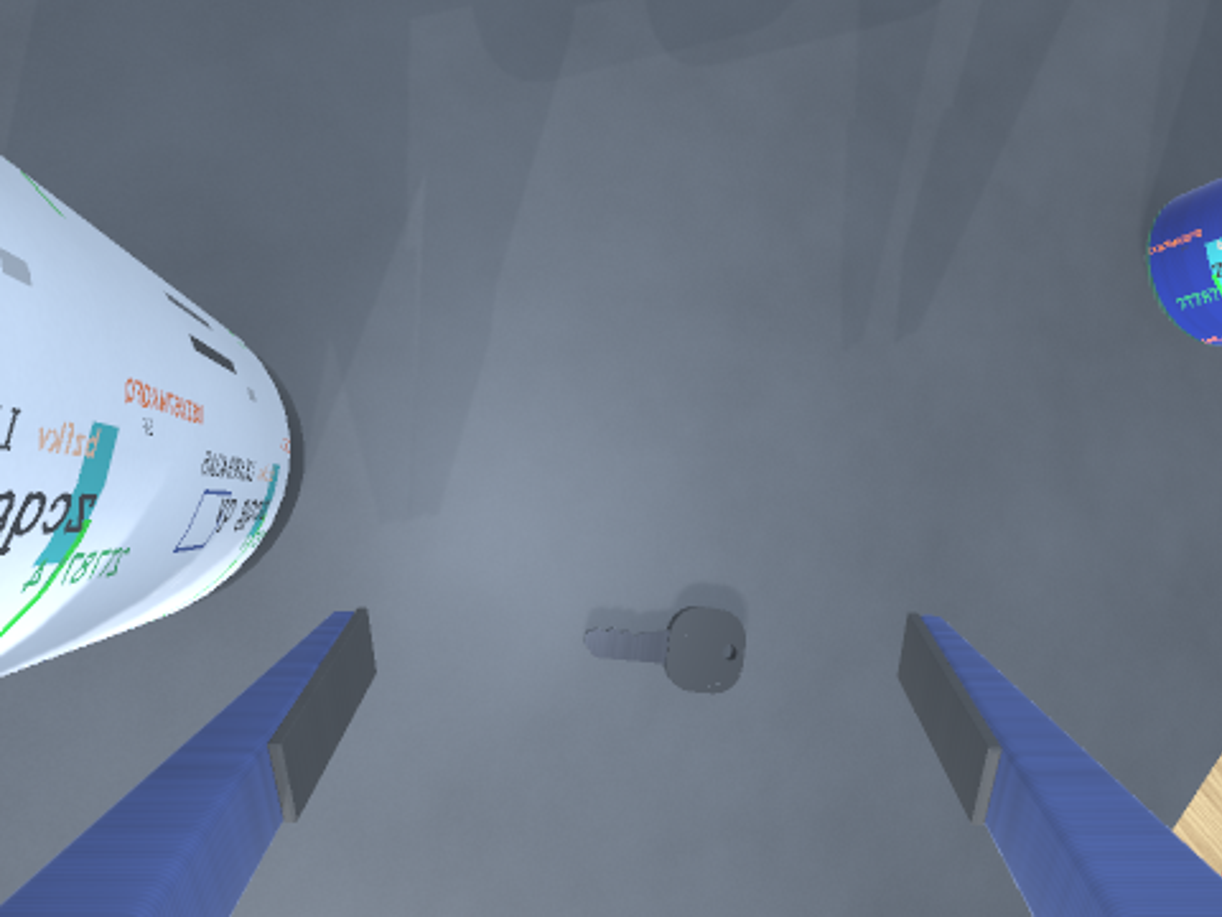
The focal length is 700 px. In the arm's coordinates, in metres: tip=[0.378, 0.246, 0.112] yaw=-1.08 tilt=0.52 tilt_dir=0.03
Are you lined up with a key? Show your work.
Key: pixel (683, 648)
Where the gripper would land: (605, 616)
Gap right in the picture ≈ 0.020 m
Gap up in the picture ≈ -0.007 m
Picture right, in the arm's axes = (cos(yaw), sin(yaw)) = (cos(-1.08), sin(-1.08)) = (0.471, -0.882)
Picture up, in the arm's axes = (-sin(yaw), cos(yaw)) = (0.882, 0.471)
Move = gap right × picture right + gap up × picture up = 0.020 × (0.471, -0.882) + (-0.007) × (0.882, 0.471) = (0.003, -0.021) m
Goal = tip + move = (0.378, 0.246) + (0.003, -0.021) = (0.381, 0.225) m
Length of the move = √(0.003² + (-0.021)²) = 0.021 m
Lined up (within 0.02 m)? 0.021 ≥ 0.02, so no
